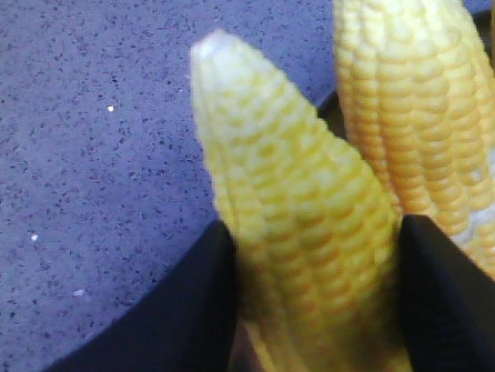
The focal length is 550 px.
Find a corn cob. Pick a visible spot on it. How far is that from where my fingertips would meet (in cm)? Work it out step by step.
Where the fingertips would meet: pixel (318, 255), depth ≈ 12.0 cm
Corn cob: pixel (305, 210), depth ≈ 10.6 cm
Ahead = object depth − fingertip depth = 10.6 − 12.0 = -1.4 cm
Right of the fingertips ≈ -0.3 cm
Down from the fingertips ≈ -1.2 cm
Straight-line distance = √(ahead² + right² + down²) = √((-1.4)² + (-0.3)² + (-1.2)²) = 1.9 cm
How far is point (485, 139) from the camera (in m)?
0.137
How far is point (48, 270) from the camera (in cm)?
26.6
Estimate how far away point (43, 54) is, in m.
0.313
